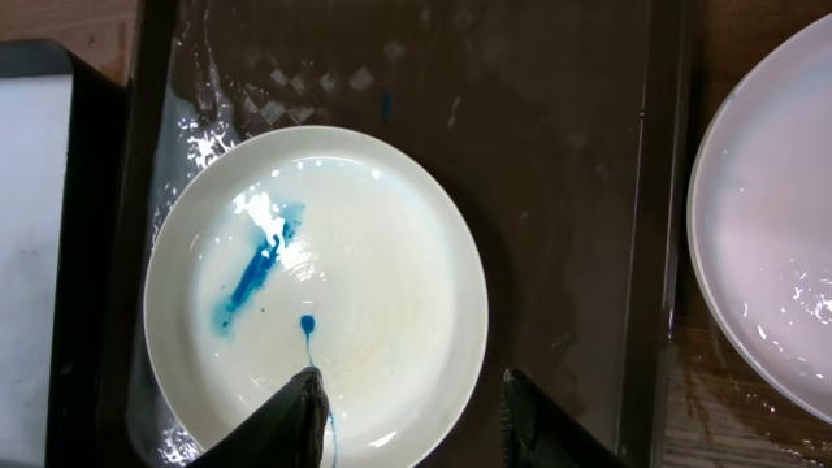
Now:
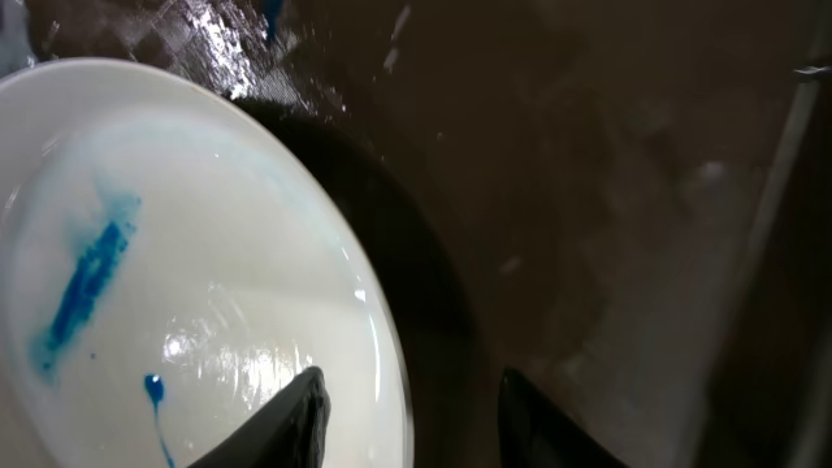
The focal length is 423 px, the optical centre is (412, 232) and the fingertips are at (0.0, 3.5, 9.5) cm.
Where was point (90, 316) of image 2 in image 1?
[263, 283]
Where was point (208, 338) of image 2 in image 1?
[348, 283]
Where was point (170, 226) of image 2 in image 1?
[325, 219]
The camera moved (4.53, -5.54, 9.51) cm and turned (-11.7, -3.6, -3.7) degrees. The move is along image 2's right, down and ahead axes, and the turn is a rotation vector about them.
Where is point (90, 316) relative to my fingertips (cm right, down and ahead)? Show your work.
In image 1: (263, 283)
Lens distortion: small
With the camera's turn undone = (263, 283) rotated by (11.7, 3.6, 3.7) degrees = (292, 187)
Shift in x = 292 - 90 = 202 px
Pixels from centre = 292 - 412 = -120 px
Depth = (focal length * move right - pixels from centre * move ahead) / shift = (423 * 4.53 - (-120) * 9.51) / 202 = (1916.19 - (-1141.2)) / 202 = 3057.39 / 202 = 15.1 cm
Right of the camera = (x - centre x) * depth / focal length = (90 - 412) * 15.1 / 423 = -11.5 cm
Down from the camera = (y - centre y) * depth / focal length = (316 - 232) * 15.1 / 423 = 3.0 cm
Offset = (right, down, depth) - fingertips = (-11.5, 3.0, 15.1) - (0.0, 3.5, 9.5) = (-11.5, -0.5, 5.6) cm
Between the fingers? no
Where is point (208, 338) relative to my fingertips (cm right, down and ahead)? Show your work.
In image 1: (348, 283)
Lens distortion: small
With the camera's turn undone = (348, 283) rotated by (11.7, 3.6, 3.7) degrees = (375, 193)
Shift in x = 375 - 208 = 167 px
Pixels from centre = 375 - 412 = -37 px
Depth = (focal length * move right - pixels from centre * move ahead) / shift = (423 * 4.53 - (-37) * 9.51) / 167 = (1916.19 - (-351.87)) / 167 = 2268.06 / 167 = 13.6 cm
Right of the camera = (x - centre x) * depth / focal length = (208 - 412) * 13.6 / 423 = -6.6 cm
Down from the camera = (y - centre y) * depth / focal length = (338 - 232) * 13.6 / 423 = 3.4 cm
Offset = (right, down, depth) - fingertips = (-6.6, 3.4, 13.6) - (0.0, 3.5, 9.5) = (-6.6, -0.1, 4.1) cm
Between the fingers? no
